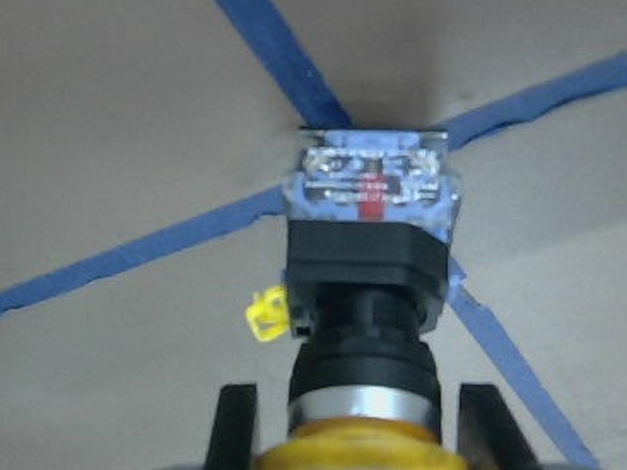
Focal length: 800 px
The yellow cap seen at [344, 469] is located 1.2 in from the end effector's fingertips.
